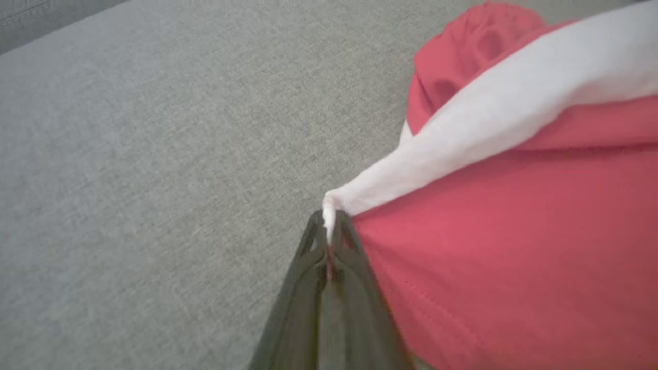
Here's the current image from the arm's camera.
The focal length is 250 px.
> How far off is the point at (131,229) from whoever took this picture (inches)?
~3.8 in.
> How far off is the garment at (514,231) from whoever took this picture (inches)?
~3.5 in.
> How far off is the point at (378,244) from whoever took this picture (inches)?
~3.7 in.
